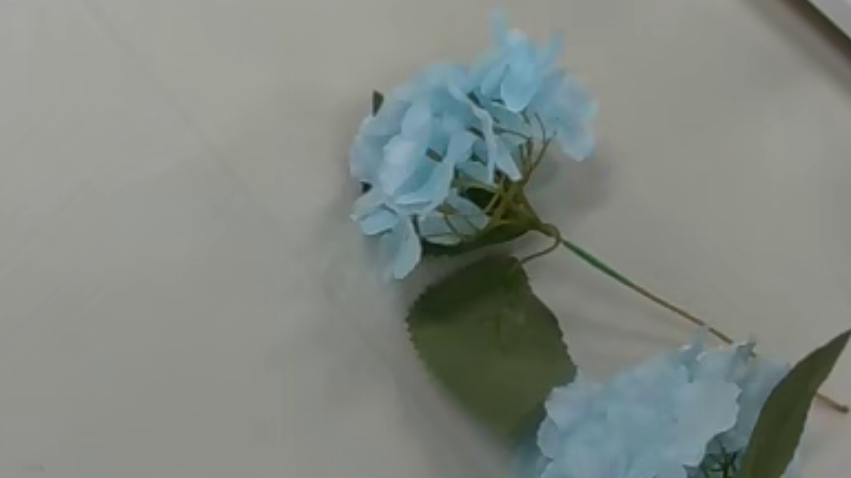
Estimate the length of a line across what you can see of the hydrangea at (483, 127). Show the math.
Physical span: about 13.6 cm
Endpoints: (356, 218), (563, 70)
Apparent span = sqrt((563 - 356)^2 + (218 - 70)^2) = 254 px
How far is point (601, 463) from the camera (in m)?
0.35
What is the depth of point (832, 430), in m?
0.48
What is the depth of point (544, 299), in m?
0.47
